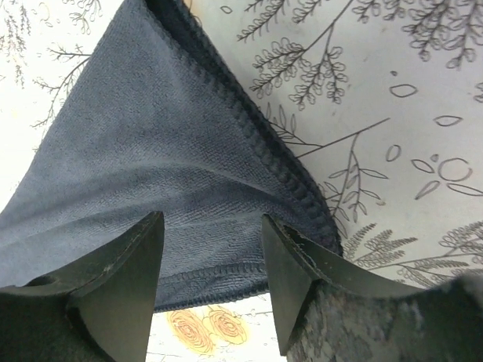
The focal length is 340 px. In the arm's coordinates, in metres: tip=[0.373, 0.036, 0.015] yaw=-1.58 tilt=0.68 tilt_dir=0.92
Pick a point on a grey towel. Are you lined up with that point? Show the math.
Grey towel: at (161, 142)
Where the gripper would land, going straight down: (228, 204)
Gap right in the picture ≈ -0.036 m
Gap up in the picture ≈ 0.024 m
Picture right, in the arm's axes = (cos(yaw), sin(yaw)) = (cos(-1.58), sin(-1.58)) = (-0.009, -1.000)
Picture up, in the arm's axes = (-sin(yaw), cos(yaw)) = (1.000, -0.009)
Move = gap right × picture right + gap up × picture up = -0.036 × (-0.009, -1.000) + 0.024 × (1.000, -0.009) = (0.024, 0.036) m
New position = tip + move = (0.373, 0.036) + (0.024, 0.036) = (0.397, 0.072) m
Distance to move = √(0.024² + 0.036²) = 0.043 m
Lined up (within 0.02 m)? 0.043 ≥ 0.02, so no
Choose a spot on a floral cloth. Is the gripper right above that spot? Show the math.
Floral cloth: at (390, 72)
Where the gripper would land, going straight down: (228, 204)
Gap right in the picture ≈ 0.055 m
Gap up in the picture ≈ 0.067 m
Picture right, in the arm's axes = (cos(yaw), sin(yaw)) = (cos(-1.58), sin(-1.58)) = (-0.009, -1.000)
Picture up, in the arm's axes = (-sin(yaw), cos(yaw)) = (1.000, -0.009)
Move = gap right × picture right + gap up × picture up = 0.055 × (-0.009, -1.000) + 0.067 × (1.000, -0.009) = (0.067, -0.056) m
New position = tip + move = (0.373, 0.036) + (0.067, -0.056) = (0.440, -0.020) m
Distance to move = √(0.067² + (-0.056)²) = 0.087 m
Lined up (within 0.02 m)? 0.087 ≥ 0.02, so no
